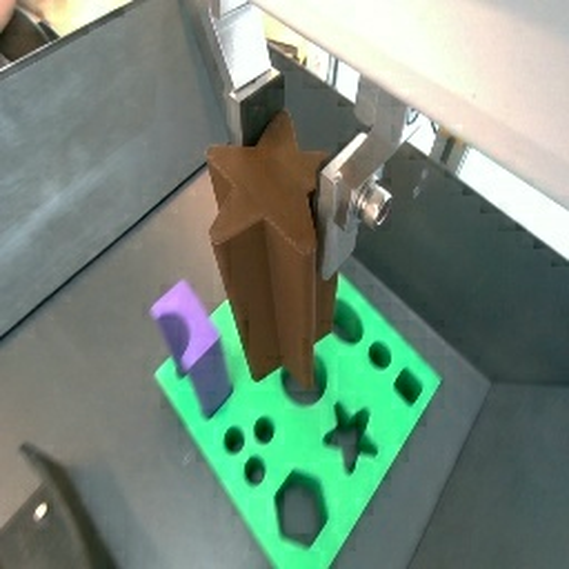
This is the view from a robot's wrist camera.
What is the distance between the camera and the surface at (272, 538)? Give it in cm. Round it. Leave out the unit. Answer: 32
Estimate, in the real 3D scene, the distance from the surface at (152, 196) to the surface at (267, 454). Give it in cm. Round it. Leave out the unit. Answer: 36
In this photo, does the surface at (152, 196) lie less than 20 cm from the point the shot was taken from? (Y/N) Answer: N
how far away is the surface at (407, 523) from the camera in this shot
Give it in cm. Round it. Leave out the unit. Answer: 37
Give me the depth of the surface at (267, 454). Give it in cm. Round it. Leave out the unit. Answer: 35
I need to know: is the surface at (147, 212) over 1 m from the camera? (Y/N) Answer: N
